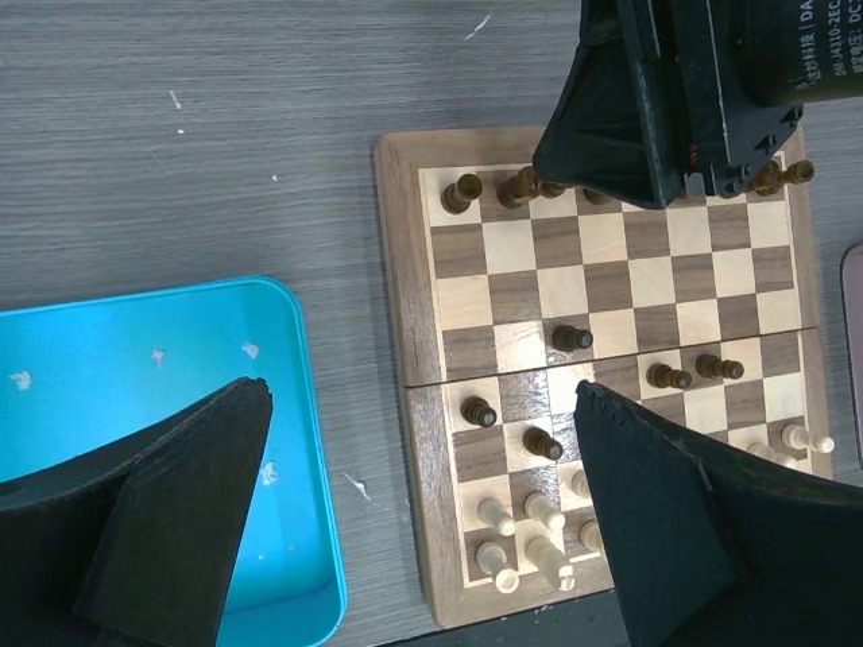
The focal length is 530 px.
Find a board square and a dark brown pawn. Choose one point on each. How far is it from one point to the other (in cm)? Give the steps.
Board square: at (514, 290), depth: about 31.0 cm
Dark brown pawn: at (478, 411), depth: about 29.7 cm
Offset across the image: about 7.2 cm
Depth offset = 31.0 - 29.7 = 1.3 cm
Total distance = sqrt(offset across the image^2 + depth offset^2) = sqrt(7.2^2 + 1.3^2) = 7.3 cm
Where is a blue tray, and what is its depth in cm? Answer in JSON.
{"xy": [95, 371], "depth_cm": 28.2}
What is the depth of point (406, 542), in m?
0.323
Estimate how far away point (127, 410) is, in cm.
28.5
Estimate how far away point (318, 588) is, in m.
0.309
